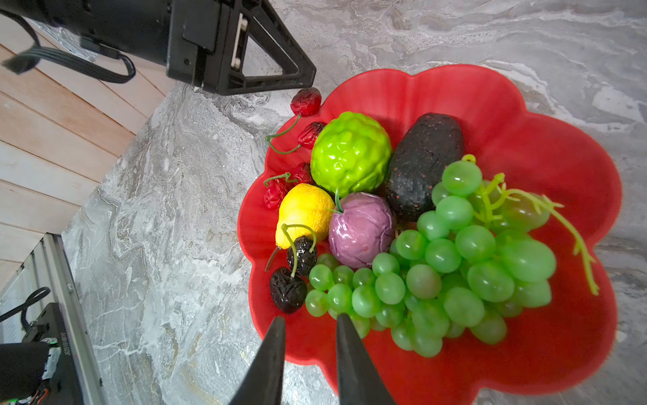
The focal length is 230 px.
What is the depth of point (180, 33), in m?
0.115
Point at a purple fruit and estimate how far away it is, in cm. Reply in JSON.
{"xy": [360, 235], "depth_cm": 16.3}
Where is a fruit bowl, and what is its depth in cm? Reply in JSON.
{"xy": [553, 349], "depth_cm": 11.2}
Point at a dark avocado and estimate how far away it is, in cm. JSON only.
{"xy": [430, 146], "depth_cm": 16.6}
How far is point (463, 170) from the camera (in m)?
0.125
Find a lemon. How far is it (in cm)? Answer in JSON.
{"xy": [306, 206], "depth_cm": 19.3}
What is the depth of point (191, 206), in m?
0.337
